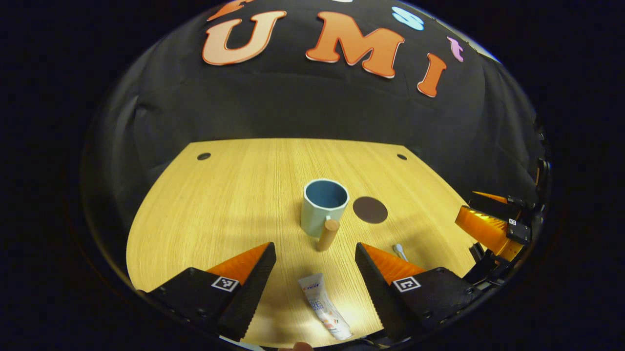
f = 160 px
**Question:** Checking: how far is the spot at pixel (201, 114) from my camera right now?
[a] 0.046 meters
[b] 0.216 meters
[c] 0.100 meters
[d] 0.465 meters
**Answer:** [d] 0.465 meters

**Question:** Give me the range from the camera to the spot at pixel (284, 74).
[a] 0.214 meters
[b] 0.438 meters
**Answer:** [b] 0.438 meters

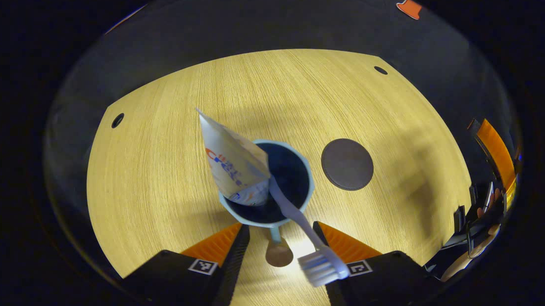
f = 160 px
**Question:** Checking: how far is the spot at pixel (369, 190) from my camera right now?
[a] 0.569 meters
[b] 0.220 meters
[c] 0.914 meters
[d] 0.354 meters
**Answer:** [b] 0.220 meters

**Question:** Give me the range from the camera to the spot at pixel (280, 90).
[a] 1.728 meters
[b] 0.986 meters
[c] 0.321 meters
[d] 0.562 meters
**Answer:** [c] 0.321 meters

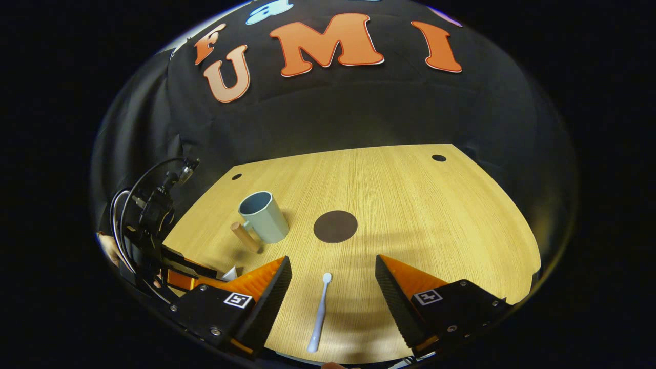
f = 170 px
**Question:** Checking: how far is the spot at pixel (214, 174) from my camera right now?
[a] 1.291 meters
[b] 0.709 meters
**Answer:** [b] 0.709 meters

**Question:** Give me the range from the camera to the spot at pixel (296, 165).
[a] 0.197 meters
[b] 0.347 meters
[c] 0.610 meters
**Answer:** [c] 0.610 meters

